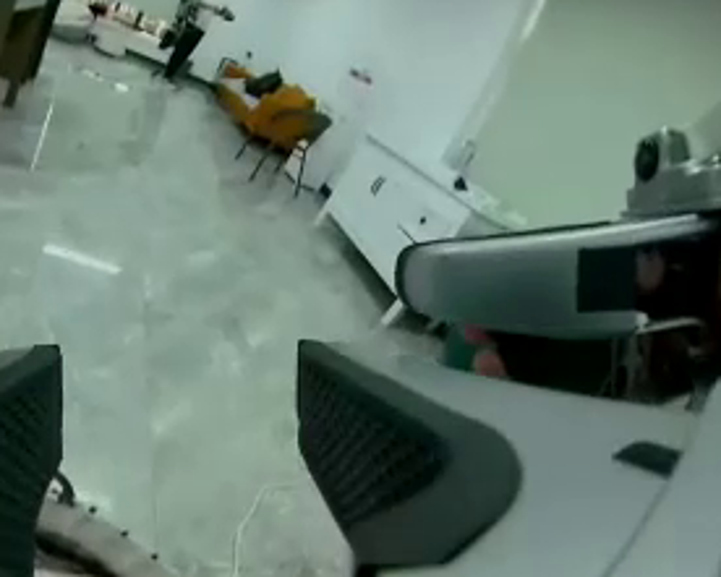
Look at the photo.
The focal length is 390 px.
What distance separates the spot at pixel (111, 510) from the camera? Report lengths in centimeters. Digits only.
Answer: 75.7
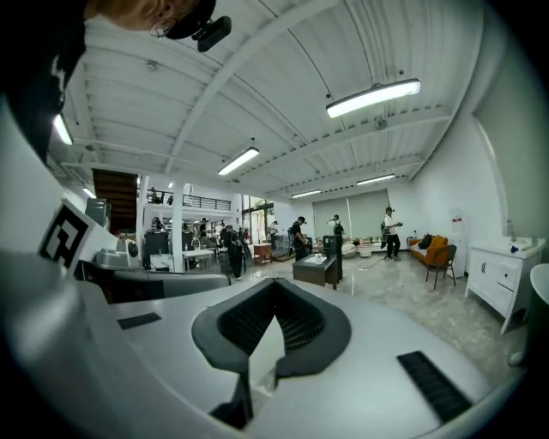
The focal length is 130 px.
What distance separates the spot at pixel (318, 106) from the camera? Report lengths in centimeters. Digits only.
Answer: 149.9
